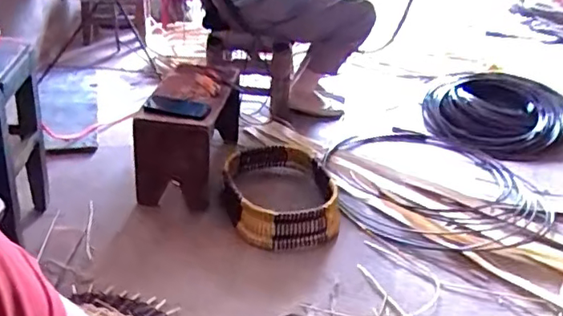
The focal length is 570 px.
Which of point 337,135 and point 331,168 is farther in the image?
point 337,135

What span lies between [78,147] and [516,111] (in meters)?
1.570

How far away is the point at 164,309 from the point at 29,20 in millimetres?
1489

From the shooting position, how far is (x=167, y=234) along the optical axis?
1.617m

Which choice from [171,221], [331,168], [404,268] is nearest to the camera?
[404,268]

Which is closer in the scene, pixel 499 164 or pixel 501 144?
pixel 499 164

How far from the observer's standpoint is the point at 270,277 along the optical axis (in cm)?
137.6

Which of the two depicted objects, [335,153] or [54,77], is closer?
[335,153]

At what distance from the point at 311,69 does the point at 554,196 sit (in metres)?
0.966

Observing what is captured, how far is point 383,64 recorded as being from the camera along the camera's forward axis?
262.7cm

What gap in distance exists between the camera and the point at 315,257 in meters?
1.438

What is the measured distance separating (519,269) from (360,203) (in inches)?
17.91

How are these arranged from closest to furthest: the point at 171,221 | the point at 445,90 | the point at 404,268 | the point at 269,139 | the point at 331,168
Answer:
1. the point at 404,268
2. the point at 171,221
3. the point at 331,168
4. the point at 269,139
5. the point at 445,90

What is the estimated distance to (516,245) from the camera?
4.891ft

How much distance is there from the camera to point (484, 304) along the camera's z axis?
1322 millimetres

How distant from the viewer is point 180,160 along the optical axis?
1539mm

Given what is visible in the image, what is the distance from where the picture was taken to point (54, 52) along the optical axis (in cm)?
266.1

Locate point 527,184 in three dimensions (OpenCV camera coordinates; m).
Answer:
(0.774, 0.085, 1.799)

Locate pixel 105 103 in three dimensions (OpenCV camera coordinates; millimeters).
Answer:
(-772, -241, 2505)

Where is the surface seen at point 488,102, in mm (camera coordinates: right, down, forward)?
(795, -215, 2199)

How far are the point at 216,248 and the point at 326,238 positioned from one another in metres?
0.291

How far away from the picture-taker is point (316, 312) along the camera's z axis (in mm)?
1236

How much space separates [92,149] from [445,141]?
1206mm
